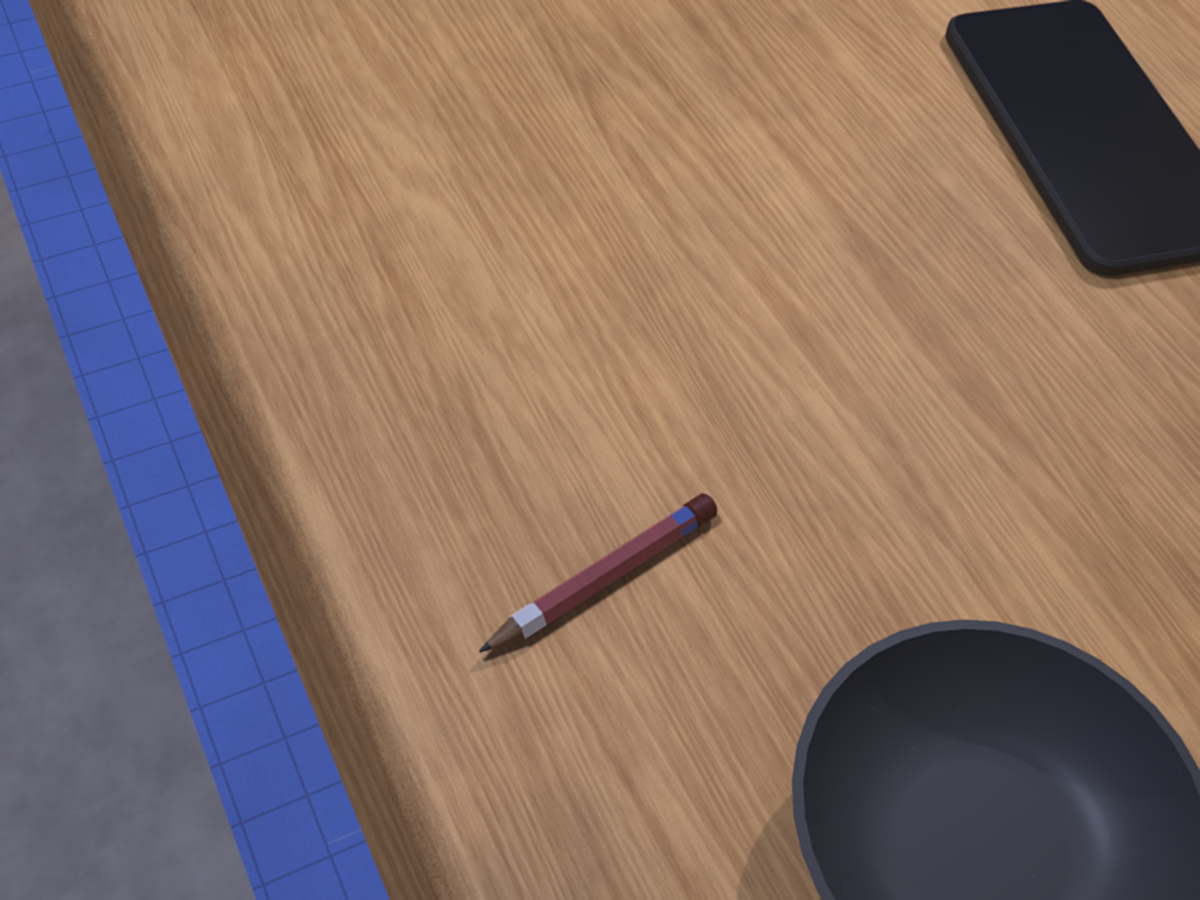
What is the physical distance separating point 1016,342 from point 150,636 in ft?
3.541

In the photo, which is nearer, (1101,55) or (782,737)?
(782,737)

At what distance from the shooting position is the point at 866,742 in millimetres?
399

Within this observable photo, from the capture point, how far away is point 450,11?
0.587 meters

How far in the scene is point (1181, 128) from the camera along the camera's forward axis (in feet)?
1.840

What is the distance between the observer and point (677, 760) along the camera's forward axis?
0.403m

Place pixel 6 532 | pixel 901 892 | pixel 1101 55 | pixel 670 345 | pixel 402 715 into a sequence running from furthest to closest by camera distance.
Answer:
pixel 6 532
pixel 1101 55
pixel 670 345
pixel 402 715
pixel 901 892

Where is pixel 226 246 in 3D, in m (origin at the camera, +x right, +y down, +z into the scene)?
(-0.133, -0.072, 0.505)

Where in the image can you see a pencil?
(604, 571)

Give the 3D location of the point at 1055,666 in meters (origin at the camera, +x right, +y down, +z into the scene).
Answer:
(0.129, 0.061, 0.403)

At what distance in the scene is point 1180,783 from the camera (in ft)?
1.255

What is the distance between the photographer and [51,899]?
4.040 ft

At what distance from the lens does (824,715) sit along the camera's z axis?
1.266ft

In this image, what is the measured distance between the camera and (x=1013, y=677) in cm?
40.7

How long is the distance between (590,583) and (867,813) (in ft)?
0.338

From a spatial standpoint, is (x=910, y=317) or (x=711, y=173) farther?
(x=711, y=173)

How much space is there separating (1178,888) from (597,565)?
0.181 metres

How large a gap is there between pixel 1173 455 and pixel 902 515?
100mm
